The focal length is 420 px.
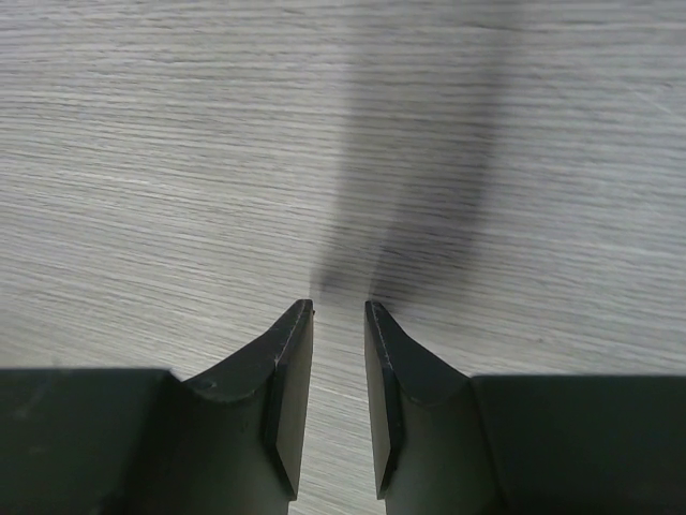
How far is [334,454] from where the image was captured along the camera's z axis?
0.201 meters

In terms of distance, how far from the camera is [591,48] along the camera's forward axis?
0.095 meters

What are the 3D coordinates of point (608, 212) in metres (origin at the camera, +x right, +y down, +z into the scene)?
(0.070, -0.012, 0.110)

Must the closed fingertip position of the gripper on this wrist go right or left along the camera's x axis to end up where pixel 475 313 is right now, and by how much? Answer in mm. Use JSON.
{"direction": "right", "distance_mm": 46}

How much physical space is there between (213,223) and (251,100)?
5.0cm

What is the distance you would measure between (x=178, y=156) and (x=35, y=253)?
0.373 feet

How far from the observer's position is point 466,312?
0.457 ft

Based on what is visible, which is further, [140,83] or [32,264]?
[32,264]

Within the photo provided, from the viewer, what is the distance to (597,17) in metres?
0.092

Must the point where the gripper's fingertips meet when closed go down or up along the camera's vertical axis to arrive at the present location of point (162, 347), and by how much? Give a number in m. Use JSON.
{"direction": "down", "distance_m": 0.026}

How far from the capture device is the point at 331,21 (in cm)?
11.0

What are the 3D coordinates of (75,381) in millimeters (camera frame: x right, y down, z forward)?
(-22, 10, 34)

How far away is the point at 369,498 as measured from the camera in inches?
8.25

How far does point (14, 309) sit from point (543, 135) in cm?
27.8

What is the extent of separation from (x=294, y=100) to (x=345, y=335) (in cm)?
8.7

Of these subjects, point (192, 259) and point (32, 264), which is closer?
point (192, 259)

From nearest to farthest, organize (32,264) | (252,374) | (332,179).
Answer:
1. (252,374)
2. (332,179)
3. (32,264)

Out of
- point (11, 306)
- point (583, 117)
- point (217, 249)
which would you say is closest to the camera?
point (583, 117)

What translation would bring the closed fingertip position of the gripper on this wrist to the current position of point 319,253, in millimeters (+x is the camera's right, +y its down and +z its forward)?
(-6, -19, -2)

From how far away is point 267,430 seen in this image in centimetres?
6.7

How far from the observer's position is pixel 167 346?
0.204 meters

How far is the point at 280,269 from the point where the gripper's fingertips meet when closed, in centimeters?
2.6

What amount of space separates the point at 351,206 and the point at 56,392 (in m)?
0.107

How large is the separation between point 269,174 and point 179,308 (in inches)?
3.35

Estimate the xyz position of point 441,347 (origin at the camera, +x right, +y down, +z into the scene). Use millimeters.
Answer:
(34, 32, 150)

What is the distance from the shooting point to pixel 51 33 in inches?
5.53

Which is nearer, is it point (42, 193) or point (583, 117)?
point (583, 117)
